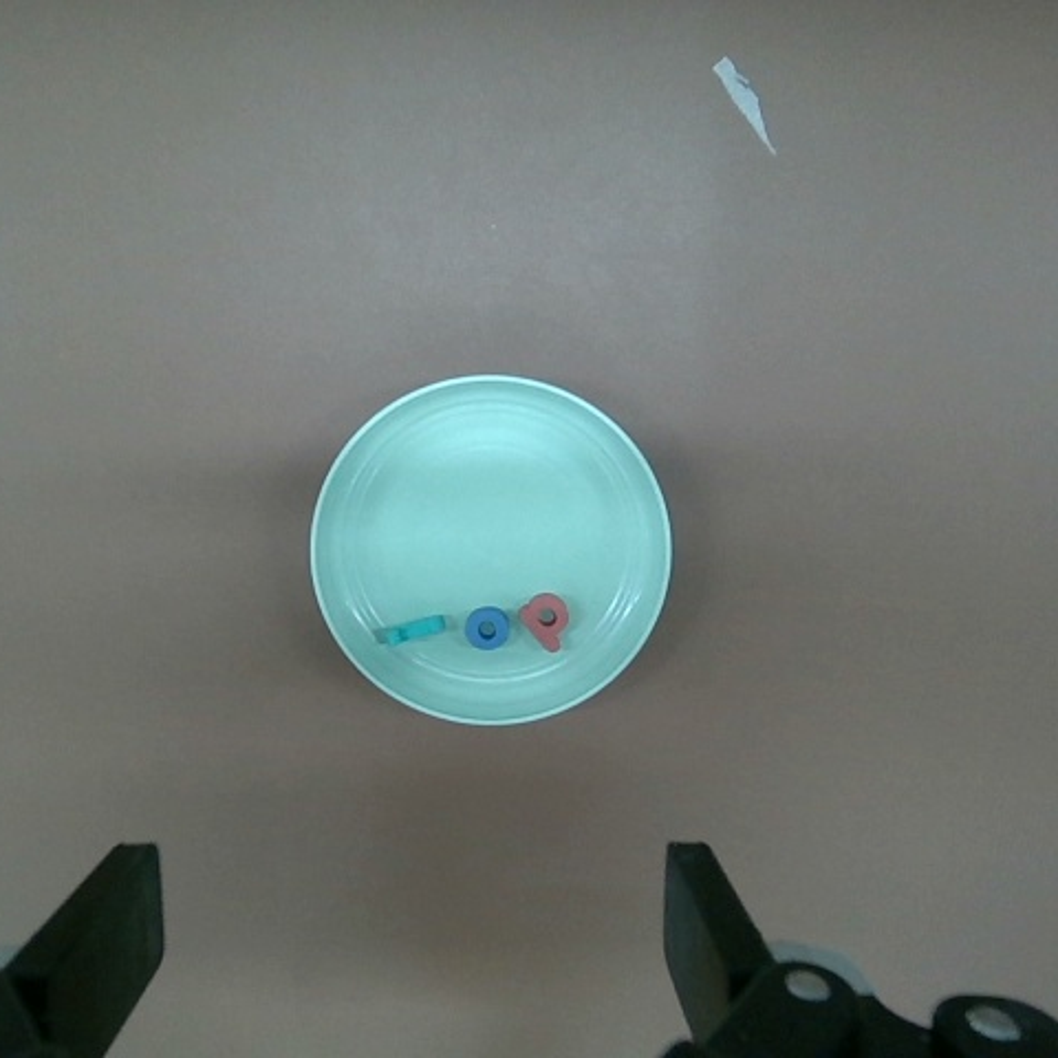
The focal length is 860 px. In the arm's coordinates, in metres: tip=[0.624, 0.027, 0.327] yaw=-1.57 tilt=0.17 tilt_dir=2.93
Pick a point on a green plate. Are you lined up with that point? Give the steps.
Green plate: pixel (490, 490)
Where the gripper would land: (472, 500)
Offset right in the image ≈ 0.010 m
Offset up in the image ≈ 0.005 m
Image right, in the arm's axes = (cos(yaw), sin(yaw)) = (cos(-1.57), sin(-1.57)) = (0.001, -1.000)
Image up, in the arm's axes = (-sin(yaw), cos(yaw)) = (1.000, 0.001)
Move = offset right · image right + offset up · image up = 0.010 · (0.001, -1.000) + 0.005 · (1.000, 0.001) = (0.005, -0.010) m
New position = tip + move = (0.624, 0.027) + (0.005, -0.010) = (0.629, 0.017) m
Distance to move = √(0.005² + (-0.010)²) = 0.011 m
Lined up (within 0.02 m)? 0.011 < 0.02, so yes
